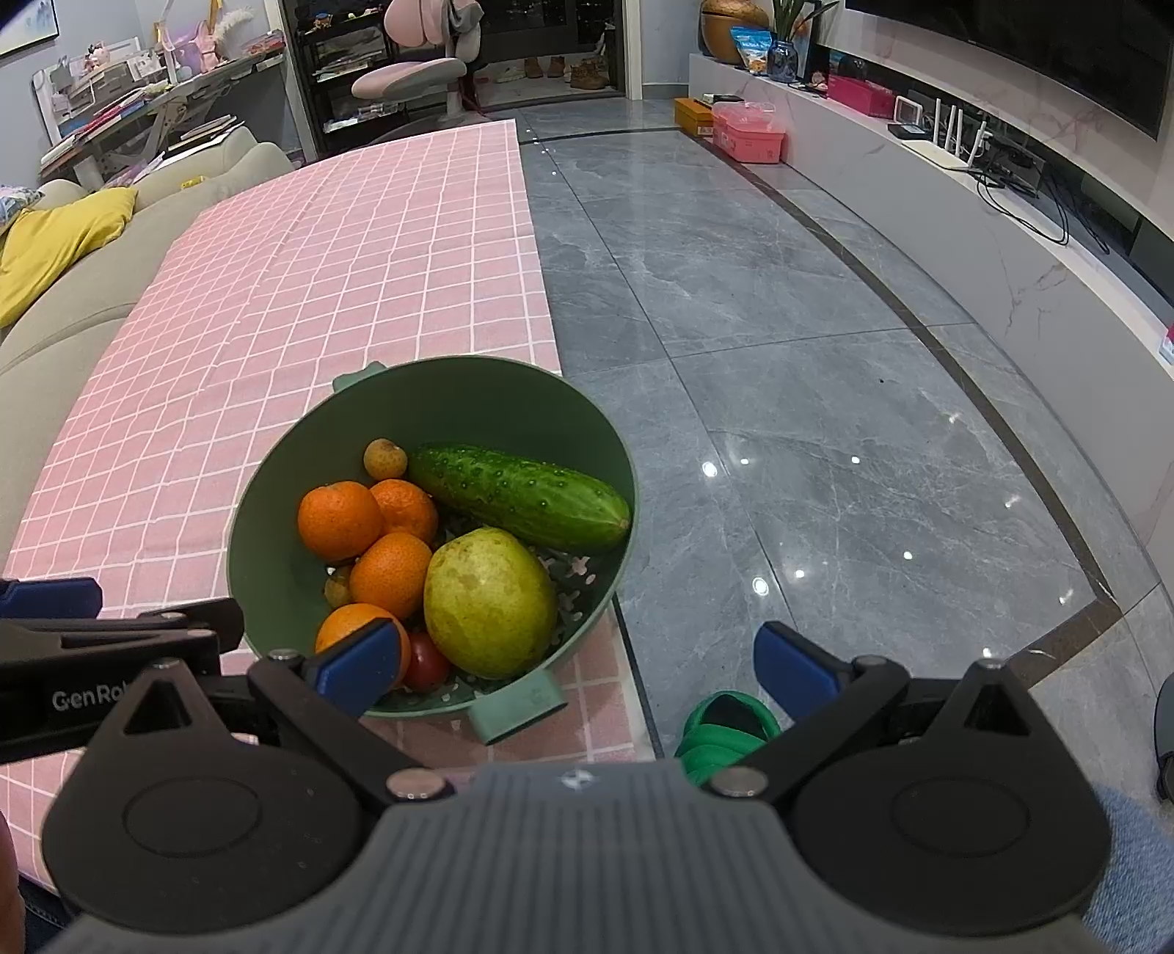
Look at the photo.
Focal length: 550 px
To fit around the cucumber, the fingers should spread 0.03 m.
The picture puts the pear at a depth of 0.23 m.
